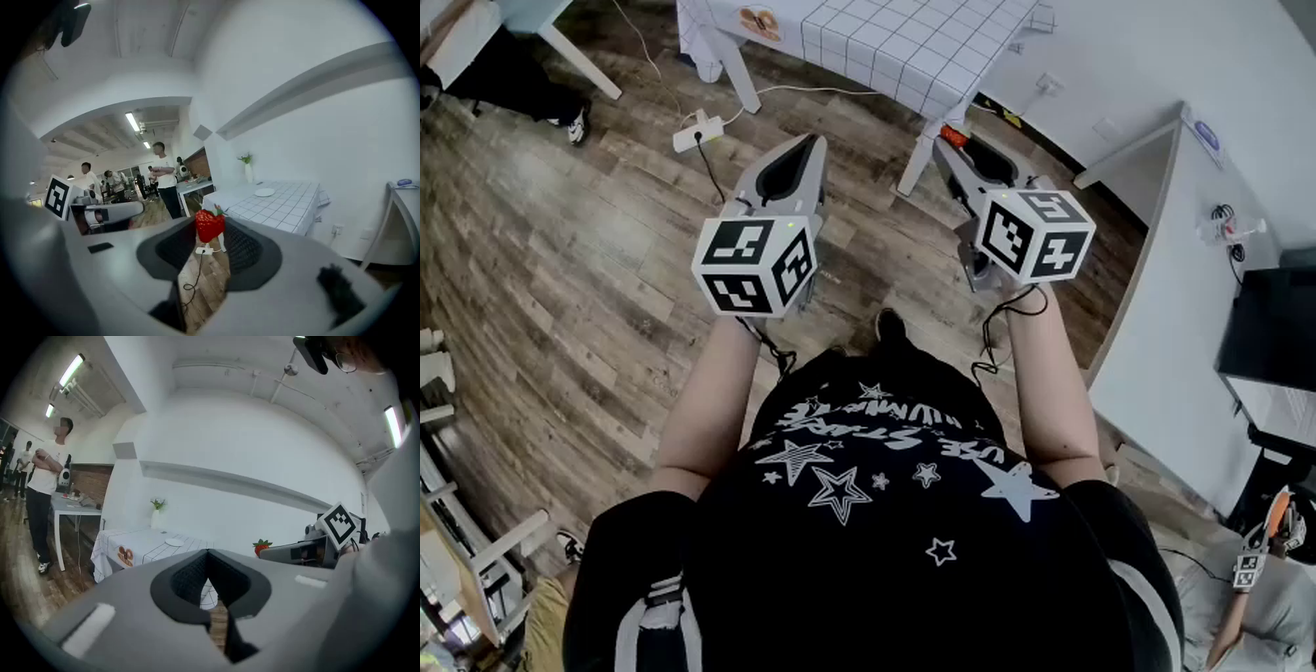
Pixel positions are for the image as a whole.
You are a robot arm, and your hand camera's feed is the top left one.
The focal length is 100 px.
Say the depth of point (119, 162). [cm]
485.6cm.
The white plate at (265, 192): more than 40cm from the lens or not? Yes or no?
yes
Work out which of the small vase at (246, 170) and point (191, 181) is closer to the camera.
Going with the small vase at (246, 170).
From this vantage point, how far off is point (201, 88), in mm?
The depth is 1415mm.
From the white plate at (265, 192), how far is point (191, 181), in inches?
Roughly 77.2in.
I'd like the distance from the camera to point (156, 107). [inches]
Its depth is about 109.7in.
